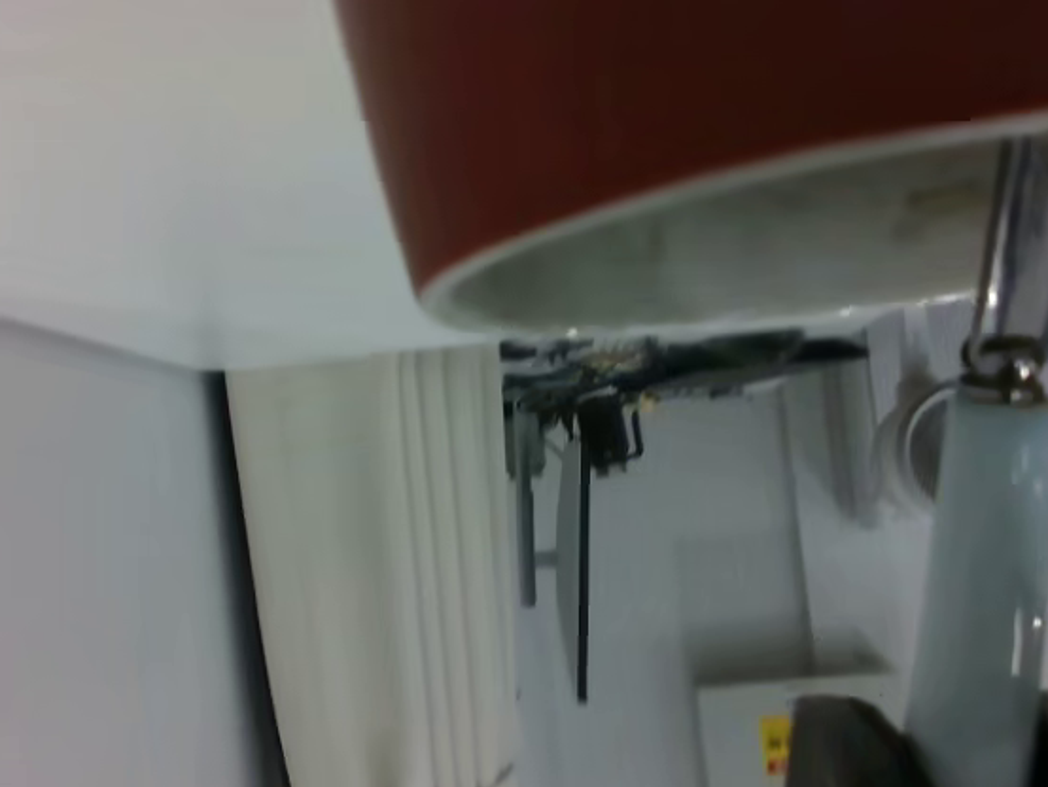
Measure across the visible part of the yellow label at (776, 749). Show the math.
Physical size ≈ 12.2 cm
Endpoints: (776, 716), (776, 774)
Apparent size = 774 − 716 = 58 px
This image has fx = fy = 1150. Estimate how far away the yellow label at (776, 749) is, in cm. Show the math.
Distance = focal length × physical size ÷ apparent size = 1150 × 12.2 ÷ 58 = 241.9 cm
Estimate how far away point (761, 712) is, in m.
2.44
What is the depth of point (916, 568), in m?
2.40
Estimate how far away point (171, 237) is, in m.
0.39
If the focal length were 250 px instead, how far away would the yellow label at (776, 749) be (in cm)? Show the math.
Distance = focal length × physical size ÷ apparent size = 250 × 12.2 ÷ 58 = 52.6 cm
